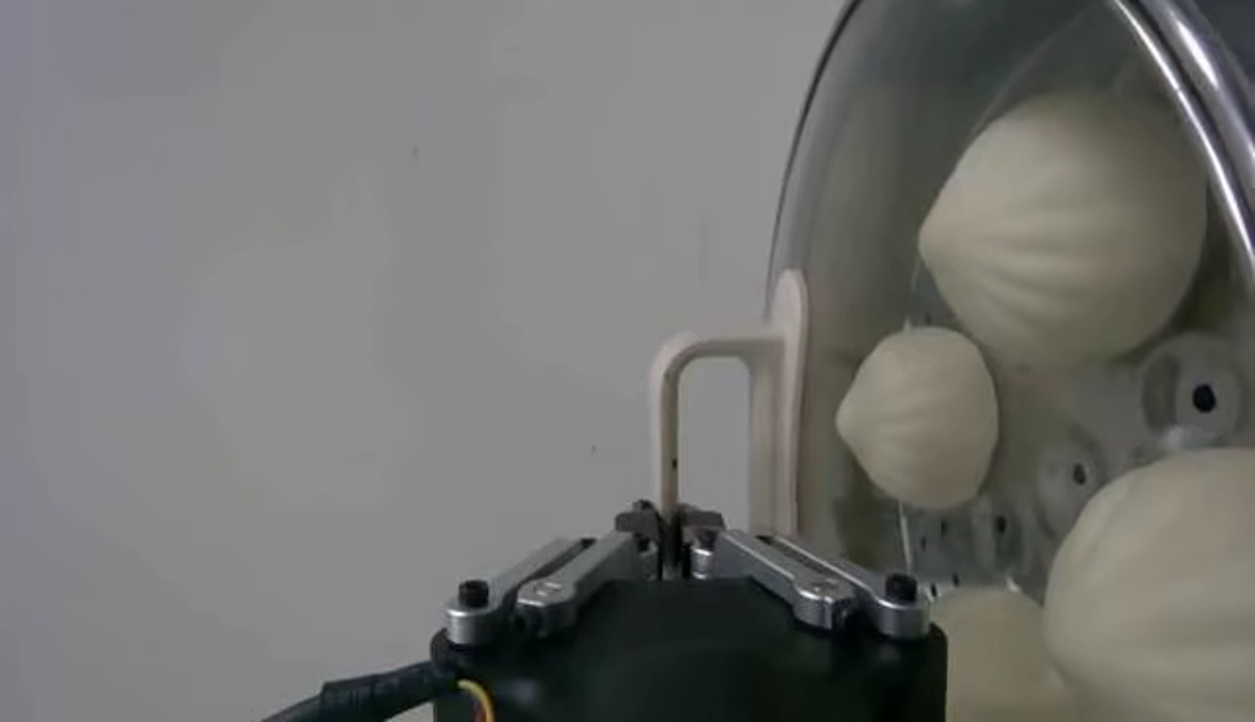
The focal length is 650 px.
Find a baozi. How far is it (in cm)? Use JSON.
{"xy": [916, 414], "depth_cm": 24.8}
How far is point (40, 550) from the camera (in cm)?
54.0
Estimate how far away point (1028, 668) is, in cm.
19.7
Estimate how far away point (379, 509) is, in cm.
53.1
